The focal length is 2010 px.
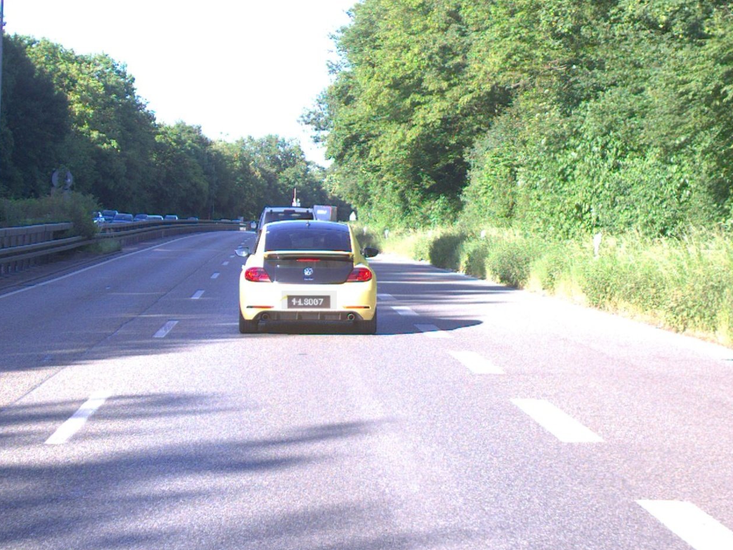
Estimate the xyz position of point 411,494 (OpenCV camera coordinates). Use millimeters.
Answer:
(250, 1203, 11155)

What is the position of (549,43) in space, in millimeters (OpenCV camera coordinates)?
(4774, -6018, 52725)

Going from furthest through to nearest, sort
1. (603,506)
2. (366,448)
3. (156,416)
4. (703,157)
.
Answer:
(703,157), (156,416), (366,448), (603,506)

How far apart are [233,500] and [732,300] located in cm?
1545

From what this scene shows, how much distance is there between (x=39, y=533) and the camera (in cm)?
974

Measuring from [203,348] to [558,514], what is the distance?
506 inches

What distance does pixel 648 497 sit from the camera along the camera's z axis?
1109 cm

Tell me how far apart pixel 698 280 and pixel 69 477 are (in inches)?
728

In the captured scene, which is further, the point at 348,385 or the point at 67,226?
the point at 67,226

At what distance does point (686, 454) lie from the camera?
521 inches

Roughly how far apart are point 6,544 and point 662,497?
3749mm

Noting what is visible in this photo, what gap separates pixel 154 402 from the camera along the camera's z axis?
53.8ft

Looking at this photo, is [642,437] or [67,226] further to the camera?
[67,226]

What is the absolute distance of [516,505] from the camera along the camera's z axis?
10.7m

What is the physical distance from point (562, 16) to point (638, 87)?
2.66 metres

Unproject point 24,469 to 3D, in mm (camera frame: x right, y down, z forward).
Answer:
(-2068, 1169, 12159)

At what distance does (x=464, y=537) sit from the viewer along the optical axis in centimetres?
973

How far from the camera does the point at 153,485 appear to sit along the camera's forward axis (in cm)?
1155

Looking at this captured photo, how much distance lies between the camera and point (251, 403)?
1644 cm

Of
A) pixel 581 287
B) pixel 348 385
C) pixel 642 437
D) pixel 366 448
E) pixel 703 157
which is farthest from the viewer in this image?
pixel 703 157

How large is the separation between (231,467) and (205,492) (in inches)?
42.9

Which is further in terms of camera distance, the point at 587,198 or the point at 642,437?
the point at 587,198

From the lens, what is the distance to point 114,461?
12.5 m
